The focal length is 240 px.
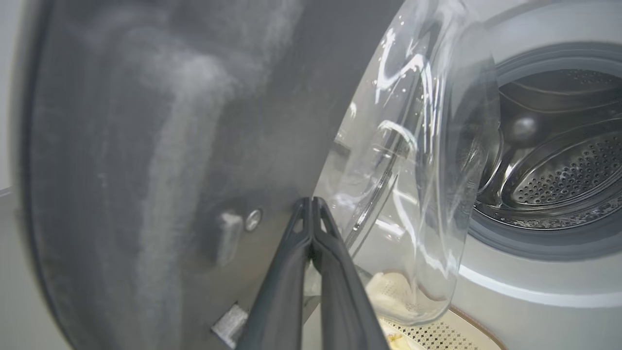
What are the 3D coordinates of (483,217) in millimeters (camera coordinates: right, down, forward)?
(325, 87, 433)

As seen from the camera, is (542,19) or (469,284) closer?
(542,19)

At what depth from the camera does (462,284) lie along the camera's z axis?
465 millimetres

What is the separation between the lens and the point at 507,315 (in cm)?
42.9

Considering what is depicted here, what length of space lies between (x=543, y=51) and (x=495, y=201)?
10.04 inches

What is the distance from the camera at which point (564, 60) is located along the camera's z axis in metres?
0.301

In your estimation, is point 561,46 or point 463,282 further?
point 463,282

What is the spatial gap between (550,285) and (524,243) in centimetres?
8.1

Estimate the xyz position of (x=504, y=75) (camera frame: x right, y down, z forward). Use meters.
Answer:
(0.296, -0.142, 0.347)

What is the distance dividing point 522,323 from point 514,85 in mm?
423

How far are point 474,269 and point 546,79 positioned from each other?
1.152 feet

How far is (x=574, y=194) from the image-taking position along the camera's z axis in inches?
14.79

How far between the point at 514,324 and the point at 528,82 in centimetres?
43.3

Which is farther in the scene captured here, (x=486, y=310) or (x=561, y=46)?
(x=486, y=310)

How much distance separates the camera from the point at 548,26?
0.299 m

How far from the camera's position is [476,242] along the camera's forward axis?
444 mm

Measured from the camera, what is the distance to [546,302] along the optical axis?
0.386 meters

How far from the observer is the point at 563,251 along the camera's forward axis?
0.366 m

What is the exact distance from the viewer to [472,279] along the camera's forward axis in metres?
0.455

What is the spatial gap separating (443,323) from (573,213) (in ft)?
1.065

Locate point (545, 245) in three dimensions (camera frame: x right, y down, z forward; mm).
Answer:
(399, 126, 382)
